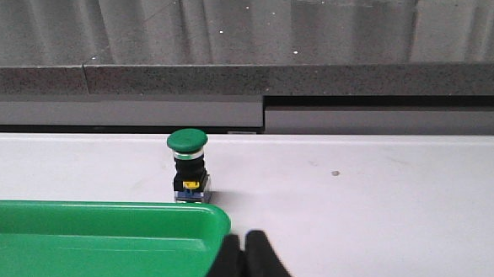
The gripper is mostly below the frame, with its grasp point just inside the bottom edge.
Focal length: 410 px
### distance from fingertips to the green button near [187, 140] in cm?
27.5 centimeters away.

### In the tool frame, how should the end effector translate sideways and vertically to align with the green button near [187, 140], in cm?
It's 5.4 centimeters to the left and 5.4 centimeters down.

